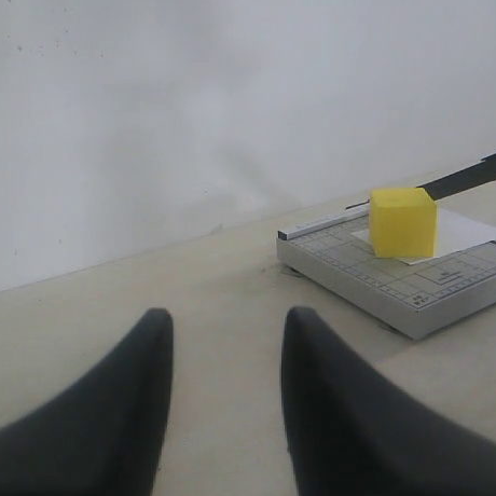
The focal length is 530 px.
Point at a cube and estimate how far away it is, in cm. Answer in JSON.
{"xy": [401, 212], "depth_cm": 56.8}
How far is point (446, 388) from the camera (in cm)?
43.4
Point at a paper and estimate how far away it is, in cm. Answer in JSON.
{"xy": [458, 232], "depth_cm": 63.5}
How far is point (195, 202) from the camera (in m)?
0.749
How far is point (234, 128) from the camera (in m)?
0.738
